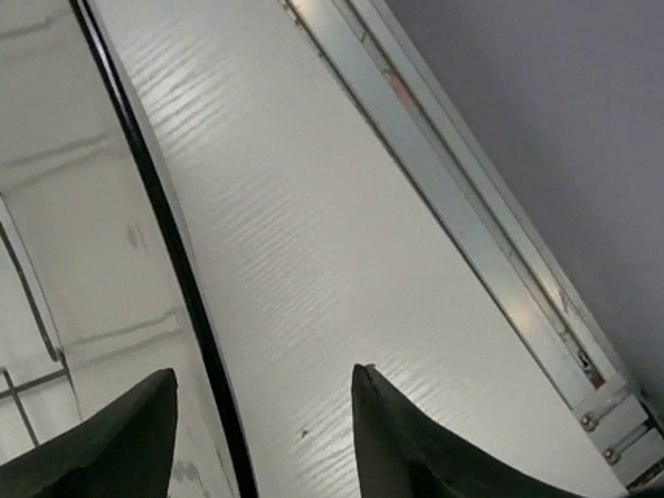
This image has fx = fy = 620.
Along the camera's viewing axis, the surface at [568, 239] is 37.8 centimetres out.
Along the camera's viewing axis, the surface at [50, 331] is 31.9 centimetres out.
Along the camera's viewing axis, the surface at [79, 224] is 32.1 centimetres out.
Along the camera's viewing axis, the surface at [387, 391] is 12.2 centimetres out.
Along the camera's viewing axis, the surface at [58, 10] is 32.1 centimetres out.
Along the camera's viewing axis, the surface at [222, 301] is 34.1 centimetres out.
